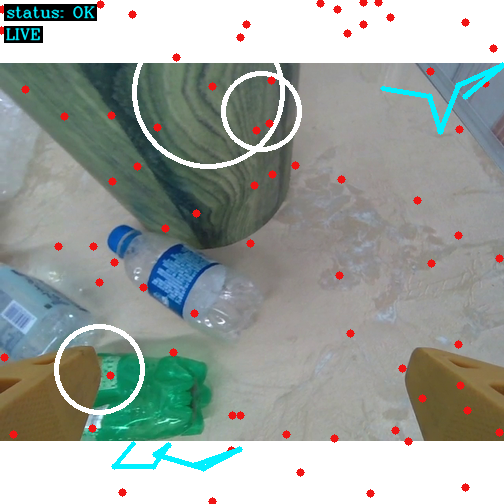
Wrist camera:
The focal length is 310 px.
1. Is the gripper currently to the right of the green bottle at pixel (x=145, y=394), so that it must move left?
yes
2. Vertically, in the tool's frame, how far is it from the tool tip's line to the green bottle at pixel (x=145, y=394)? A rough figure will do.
down 13 centimetres
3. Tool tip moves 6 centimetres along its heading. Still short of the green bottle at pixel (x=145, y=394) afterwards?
yes
